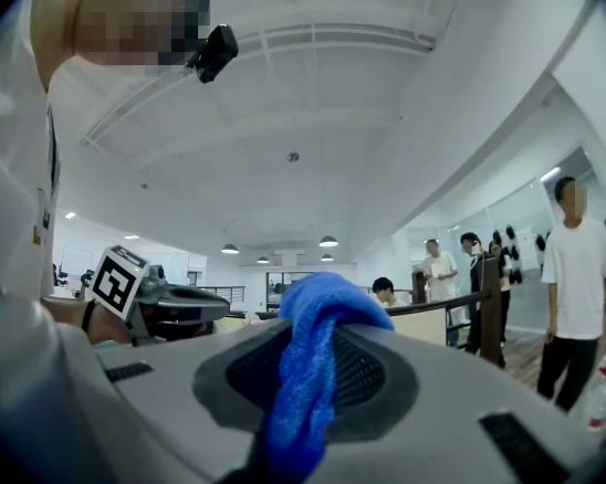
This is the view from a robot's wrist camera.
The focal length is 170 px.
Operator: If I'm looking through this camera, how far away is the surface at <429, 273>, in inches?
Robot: 86.9 in.
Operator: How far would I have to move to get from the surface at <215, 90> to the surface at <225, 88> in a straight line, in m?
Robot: 0.150 m.
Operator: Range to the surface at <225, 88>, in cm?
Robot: 168.1 cm.
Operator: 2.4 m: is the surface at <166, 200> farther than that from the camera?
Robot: Yes.
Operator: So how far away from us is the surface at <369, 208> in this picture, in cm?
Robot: 403.0 cm.
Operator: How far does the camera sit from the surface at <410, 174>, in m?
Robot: 2.026 m.
